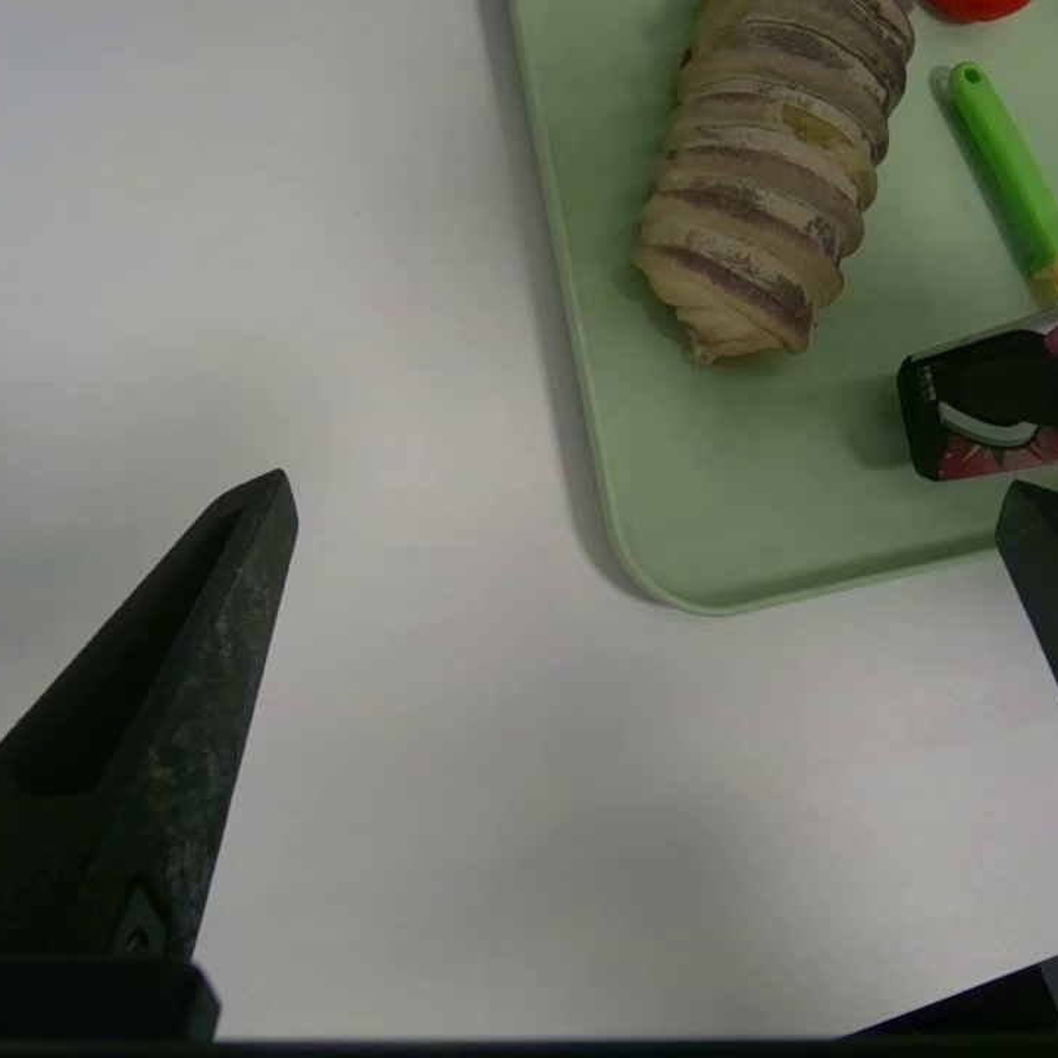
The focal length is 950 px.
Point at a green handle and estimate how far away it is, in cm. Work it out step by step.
Pixel: (1019, 181)
Endpoints: (964, 63), (1056, 260)
Span in pixels = sqrt((1056 - 964)^2 + (260 - 63)^2) = 217 px
True span ≈ 7.7 cm
Distance = focal length * true span / span in pixels = 950 * 7.7 / 217 = 33.7 cm
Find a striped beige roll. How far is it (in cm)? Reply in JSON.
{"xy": [789, 83], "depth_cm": 27.1}
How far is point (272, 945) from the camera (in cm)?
25.2
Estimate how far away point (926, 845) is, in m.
0.312
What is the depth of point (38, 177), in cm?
25.2
